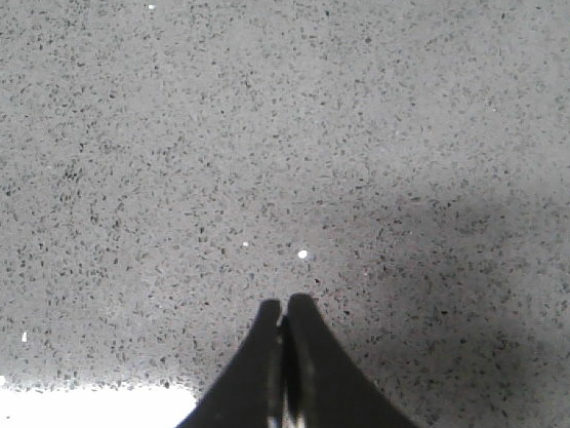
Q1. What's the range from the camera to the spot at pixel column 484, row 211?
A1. roughly 25.0 centimeters

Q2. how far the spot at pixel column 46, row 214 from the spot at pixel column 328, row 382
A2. roughly 21.4 centimeters

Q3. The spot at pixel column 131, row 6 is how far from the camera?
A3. roughly 27.6 centimeters

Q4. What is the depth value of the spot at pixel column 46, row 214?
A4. roughly 25.2 centimeters

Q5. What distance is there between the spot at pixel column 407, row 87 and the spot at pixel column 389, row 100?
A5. roughly 1.2 centimeters

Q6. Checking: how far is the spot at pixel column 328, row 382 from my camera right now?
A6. roughly 8.0 centimeters

